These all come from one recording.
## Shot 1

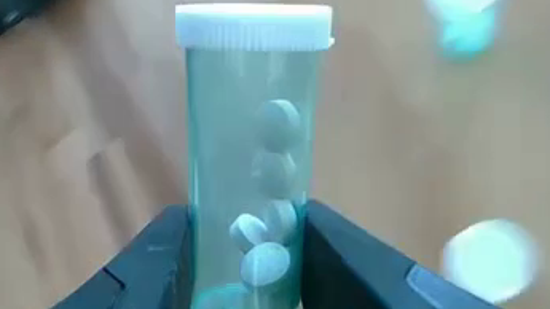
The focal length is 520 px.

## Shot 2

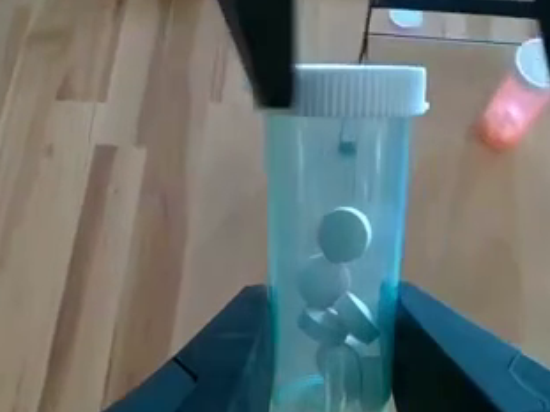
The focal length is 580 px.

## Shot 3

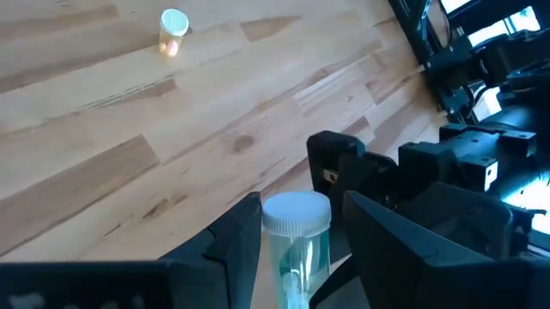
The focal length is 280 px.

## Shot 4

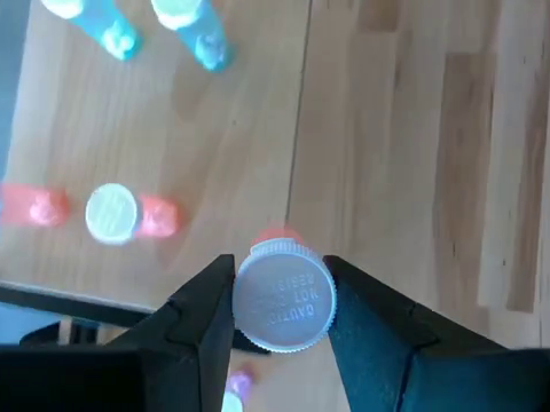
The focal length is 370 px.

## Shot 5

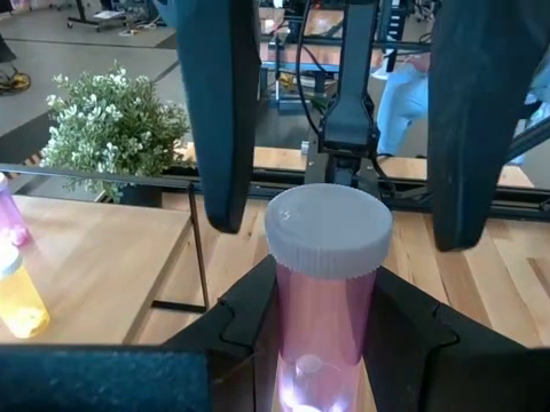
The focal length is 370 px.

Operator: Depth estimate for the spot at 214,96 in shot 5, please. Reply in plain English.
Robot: 8.0 centimeters from the camera.
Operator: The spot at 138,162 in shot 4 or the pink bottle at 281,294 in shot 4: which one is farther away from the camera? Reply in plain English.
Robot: Probably the spot at 138,162 in shot 4.
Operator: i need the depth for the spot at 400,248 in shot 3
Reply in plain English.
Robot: Around 6.7 centimeters.
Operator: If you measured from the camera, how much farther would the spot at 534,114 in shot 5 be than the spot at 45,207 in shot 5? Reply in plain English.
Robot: The spot at 534,114 in shot 5 is 130.3 centimeters farther back.
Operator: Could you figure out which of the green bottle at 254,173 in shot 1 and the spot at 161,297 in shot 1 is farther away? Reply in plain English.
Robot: Farther: the green bottle at 254,173 in shot 1
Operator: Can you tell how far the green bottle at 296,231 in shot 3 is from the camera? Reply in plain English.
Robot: Its depth is about 10.8 centimeters.
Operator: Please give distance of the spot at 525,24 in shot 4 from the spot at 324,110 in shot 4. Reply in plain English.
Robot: Looks like 18.9 centimeters.
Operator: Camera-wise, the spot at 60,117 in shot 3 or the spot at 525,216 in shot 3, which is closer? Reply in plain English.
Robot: The spot at 525,216 in shot 3 is closest.
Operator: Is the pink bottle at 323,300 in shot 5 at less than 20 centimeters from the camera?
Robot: Yes.
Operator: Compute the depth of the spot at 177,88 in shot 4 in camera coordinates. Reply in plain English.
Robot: About 22.6 centimeters from the camera.
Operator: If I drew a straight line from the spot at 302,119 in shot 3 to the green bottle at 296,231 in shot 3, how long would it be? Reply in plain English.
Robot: Estimated: 32.0 centimeters.
